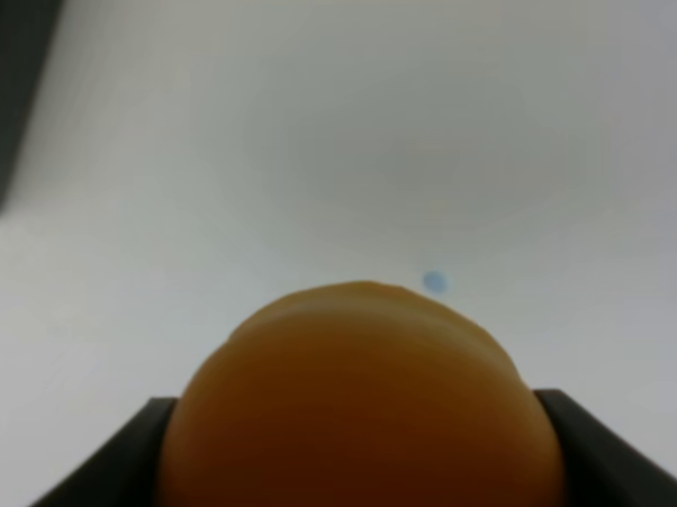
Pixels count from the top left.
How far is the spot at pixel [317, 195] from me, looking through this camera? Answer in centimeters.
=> 20.2
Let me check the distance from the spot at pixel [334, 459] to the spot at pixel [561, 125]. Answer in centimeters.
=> 13.9
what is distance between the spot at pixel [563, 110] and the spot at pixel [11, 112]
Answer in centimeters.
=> 15.3
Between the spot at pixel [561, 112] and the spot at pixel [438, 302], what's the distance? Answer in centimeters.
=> 6.6
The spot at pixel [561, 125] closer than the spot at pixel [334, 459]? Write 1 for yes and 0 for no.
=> 0
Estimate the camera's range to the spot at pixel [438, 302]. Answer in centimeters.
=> 21.3
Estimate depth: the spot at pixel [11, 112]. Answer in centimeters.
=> 19.0
